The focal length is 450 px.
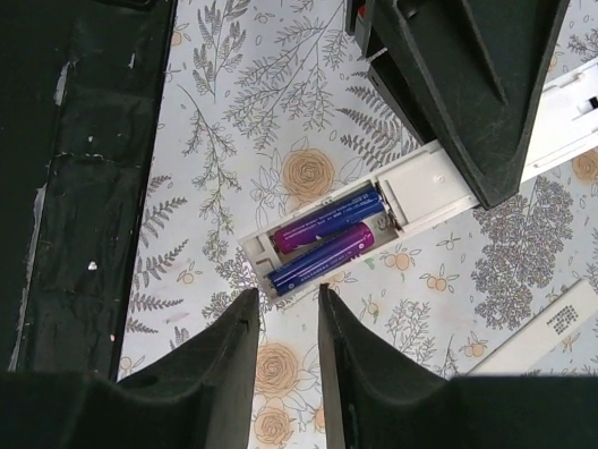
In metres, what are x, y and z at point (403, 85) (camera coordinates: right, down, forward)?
(0.044, -0.058, 0.190)

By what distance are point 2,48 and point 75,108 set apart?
62 mm

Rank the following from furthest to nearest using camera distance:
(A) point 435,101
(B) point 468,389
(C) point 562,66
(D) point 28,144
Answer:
(C) point 562,66 > (D) point 28,144 > (A) point 435,101 > (B) point 468,389

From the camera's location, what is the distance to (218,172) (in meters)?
0.33

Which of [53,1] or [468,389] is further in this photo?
[53,1]

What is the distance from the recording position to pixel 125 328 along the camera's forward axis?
1.017ft

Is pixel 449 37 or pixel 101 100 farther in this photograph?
pixel 101 100

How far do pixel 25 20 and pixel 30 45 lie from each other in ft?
0.06

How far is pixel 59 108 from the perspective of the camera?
0.31 m

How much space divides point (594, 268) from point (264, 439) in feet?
0.99

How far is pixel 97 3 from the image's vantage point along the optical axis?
319mm

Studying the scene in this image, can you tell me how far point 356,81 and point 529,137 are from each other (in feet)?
0.69

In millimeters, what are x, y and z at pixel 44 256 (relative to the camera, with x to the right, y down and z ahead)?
(-176, 22, 303)

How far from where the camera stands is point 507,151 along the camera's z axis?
0.516 ft

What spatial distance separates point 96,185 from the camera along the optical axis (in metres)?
0.31

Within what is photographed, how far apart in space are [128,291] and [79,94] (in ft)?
0.47

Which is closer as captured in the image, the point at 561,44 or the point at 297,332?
the point at 297,332

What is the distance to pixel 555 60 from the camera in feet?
1.23

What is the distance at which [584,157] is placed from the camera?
0.38 meters

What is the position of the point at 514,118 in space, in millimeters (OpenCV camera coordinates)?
(75, -37, 157)

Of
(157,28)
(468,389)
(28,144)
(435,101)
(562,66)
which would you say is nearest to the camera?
(468,389)

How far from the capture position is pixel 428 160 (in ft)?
0.54

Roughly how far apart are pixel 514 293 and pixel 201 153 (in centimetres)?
26.9
